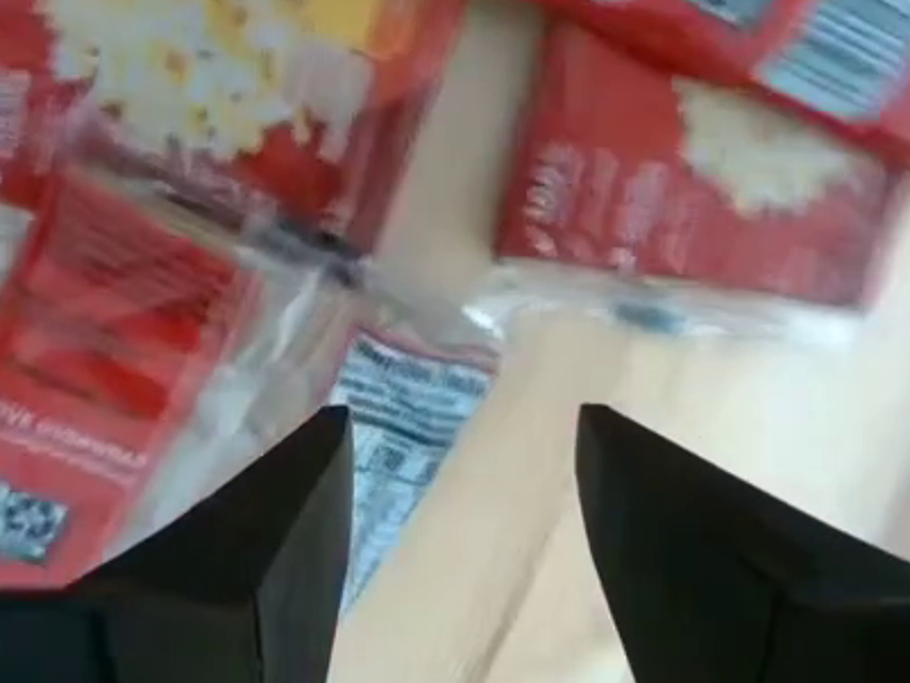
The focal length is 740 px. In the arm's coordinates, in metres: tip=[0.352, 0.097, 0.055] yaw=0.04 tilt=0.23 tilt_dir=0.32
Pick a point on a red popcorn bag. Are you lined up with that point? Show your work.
Red popcorn bag: at (205, 32)
Where the gripper would land: (398, 324)
Error right in the picture ~ -0.037 m
Error up in the picture ~ 0.058 m
Picture right, in the arm's axes = (cos(yaw), sin(yaw)) = (cos(0.04), sin(0.04)) = (0.999, 0.040)
Picture up, in the arm's axes = (-sin(yaw), cos(yaw)) = (-0.040, 0.999)
Move = error right * picture right + error up * picture up = -0.037 * (0.999, 0.040) + 0.058 * (-0.040, 0.999) = (-0.039, 0.056) m
New position = tip + move = (0.352, 0.097) + (-0.039, 0.056) = (0.313, 0.153) m
Distance to move = sqrt((-0.039)**2 + 0.056**2) = 0.068 m
Lined up (within 0.02 m)? 0.068 >= 0.02, so no
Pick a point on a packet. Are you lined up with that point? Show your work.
Packet: at (697, 218)
Where the gripper would land: (398, 324)
Error right in the picture ~ 0.067 m
Error up in the picture ~ 0.020 m
Picture right, in the arm's axes = (cos(yaw), sin(yaw)) = (cos(0.04), sin(0.04)) = (0.999, 0.040)
Picture up, in the arm's axes = (-sin(yaw), cos(yaw)) = (-0.040, 0.999)
Move = error right * picture right + error up * picture up = 0.067 * (0.999, 0.040) + 0.020 * (-0.040, 0.999) = (0.066, 0.023) m
New position = tip + move = (0.352, 0.097) + (0.066, 0.023) = (0.418, 0.120) m
Distance to move = sqrt(0.066**2 + 0.023**2) = 0.070 m
Lined up (within 0.02 m)? 0.070 >= 0.02, so no
